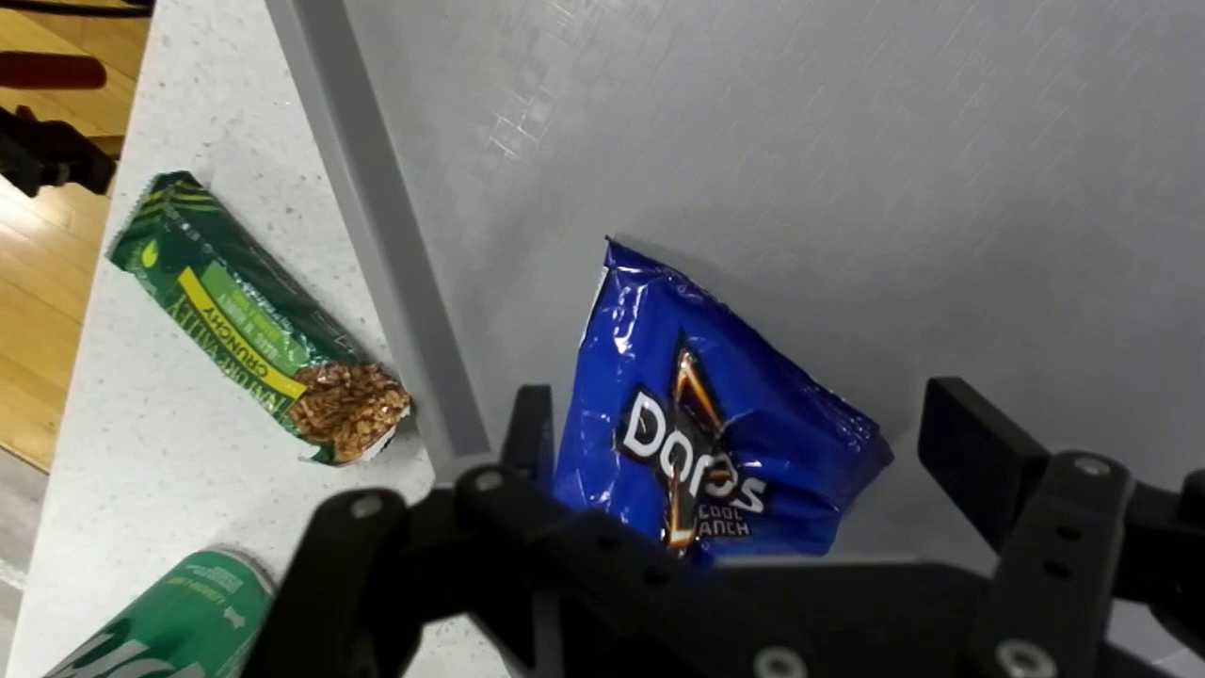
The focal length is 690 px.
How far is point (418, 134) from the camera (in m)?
0.252
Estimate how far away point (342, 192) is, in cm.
24.8
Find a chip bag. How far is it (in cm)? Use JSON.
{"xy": [717, 450], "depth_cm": 21.5}
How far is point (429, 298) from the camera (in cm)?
26.9
